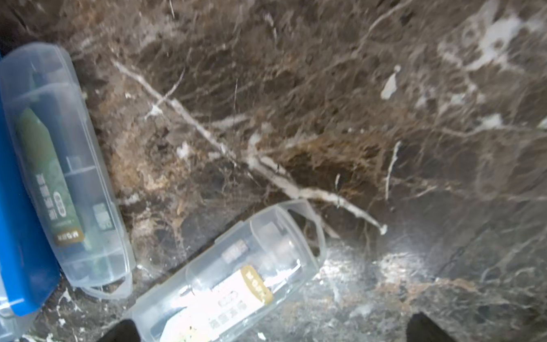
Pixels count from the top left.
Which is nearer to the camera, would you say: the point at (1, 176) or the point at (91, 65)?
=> The point at (1, 176)
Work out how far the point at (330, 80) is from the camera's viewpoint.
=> 13.7 centimeters
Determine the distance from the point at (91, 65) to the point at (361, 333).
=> 21.0 centimeters
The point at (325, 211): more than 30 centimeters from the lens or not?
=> No
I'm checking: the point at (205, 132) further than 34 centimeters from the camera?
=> No
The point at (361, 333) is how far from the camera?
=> 15.3 centimeters
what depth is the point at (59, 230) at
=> 15.7 centimeters
